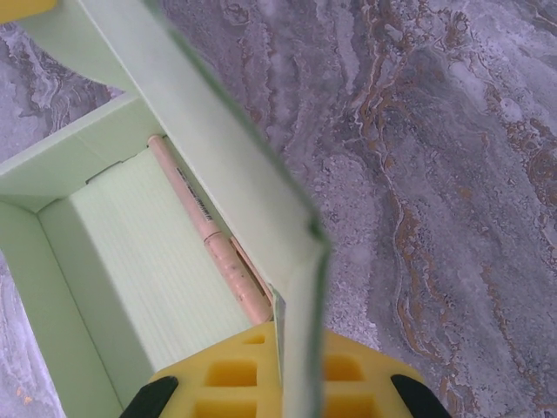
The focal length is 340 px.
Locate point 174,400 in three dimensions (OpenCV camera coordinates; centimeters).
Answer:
(-1.8, 3.2, 5.7)

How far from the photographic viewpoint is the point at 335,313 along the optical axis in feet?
0.635

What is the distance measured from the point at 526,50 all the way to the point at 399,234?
156 mm

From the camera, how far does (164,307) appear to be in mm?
194

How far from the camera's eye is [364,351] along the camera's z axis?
72 mm

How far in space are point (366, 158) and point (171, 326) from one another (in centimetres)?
15.4

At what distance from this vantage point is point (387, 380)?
6.2cm

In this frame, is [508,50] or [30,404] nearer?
[30,404]

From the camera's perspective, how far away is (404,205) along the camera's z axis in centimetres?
20.6

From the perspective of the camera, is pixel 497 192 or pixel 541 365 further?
pixel 497 192

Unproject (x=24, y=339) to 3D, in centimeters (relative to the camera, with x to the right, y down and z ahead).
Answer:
(-15.4, 7.8, 20.3)

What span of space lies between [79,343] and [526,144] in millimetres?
289

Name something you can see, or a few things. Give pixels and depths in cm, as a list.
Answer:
- thin tan stick [210,228]: 19.6 cm

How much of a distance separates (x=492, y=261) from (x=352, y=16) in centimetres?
19.0

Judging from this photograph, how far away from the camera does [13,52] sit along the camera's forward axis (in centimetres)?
25.9

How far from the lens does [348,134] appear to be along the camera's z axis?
0.724 feet

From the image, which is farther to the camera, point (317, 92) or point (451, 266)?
point (317, 92)

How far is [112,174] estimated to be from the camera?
0.218 m
